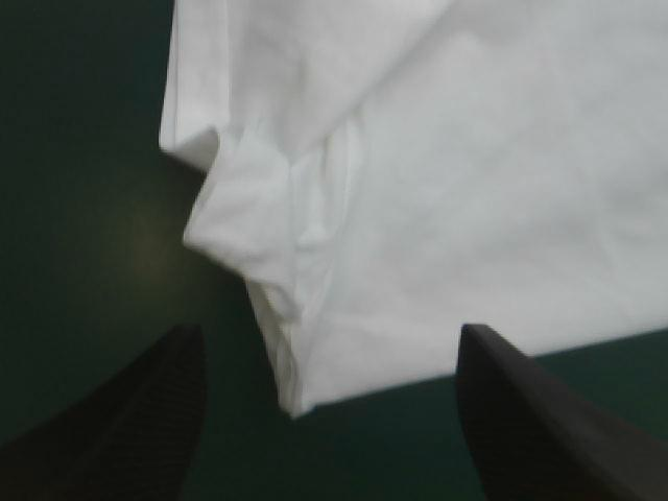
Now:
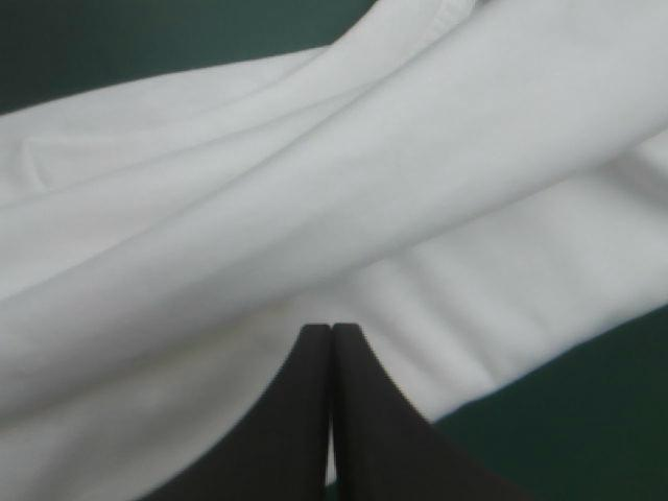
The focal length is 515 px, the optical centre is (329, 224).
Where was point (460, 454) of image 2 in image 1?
on the gripper
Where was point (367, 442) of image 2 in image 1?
on the gripper
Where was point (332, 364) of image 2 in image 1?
on the gripper
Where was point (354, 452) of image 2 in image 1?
on the gripper
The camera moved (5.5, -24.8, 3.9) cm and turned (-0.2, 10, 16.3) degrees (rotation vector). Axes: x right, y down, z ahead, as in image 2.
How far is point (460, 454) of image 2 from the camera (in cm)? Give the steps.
Match in image 1: it moves with the camera, so can't triangulate
Depth by eye: about 6.9 cm
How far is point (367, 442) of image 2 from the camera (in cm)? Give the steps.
Match in image 1: it moves with the camera, so can't triangulate
Depth by eye: about 7.2 cm
